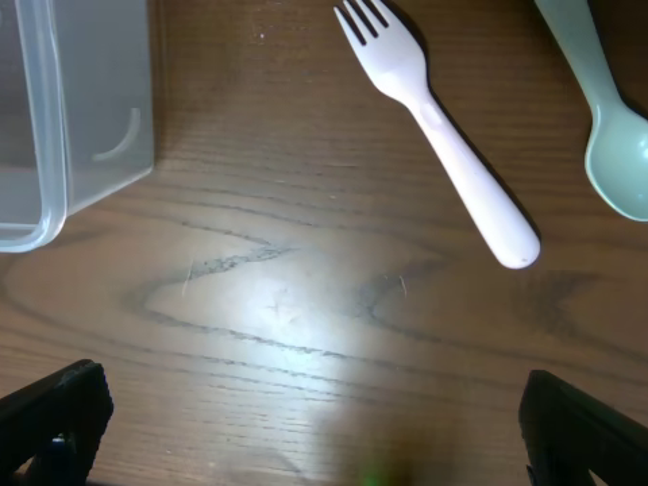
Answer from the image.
<question>how far left or right do the fingers have to go to be in line with the pale green spoon at (616,128)
Answer in cm. Round it. Number only. Positive means right.</question>
<answer>14</answer>
<question>how much up/down does the arm need to go, in the gripper's own frame, to face the white fork at (440,128) straight on
Answer in cm. Round it. Number only. Use signs: + is down.</question>
<answer>-3</answer>
<question>Please estimate how far the pale green spoon at (616,128) lies ahead of the gripper tips along its pointing axis. Answer in cm. Round it. Number only.</question>
<answer>13</answer>
<question>L/R offset to the white fork at (440,128) from the tips (cm)? Round it. Number only. Use signs: + is right.</question>
<answer>6</answer>
<question>In this camera frame, is the pale green spoon at (616,128) above or below where the gripper is pointing, i.e. should it move up or down?</question>
<answer>up</answer>
<question>Is the white fork at (440,128) beyond where the jaws end up after a 9 centimetres advance along their pointing direction?</question>
<answer>Yes.</answer>
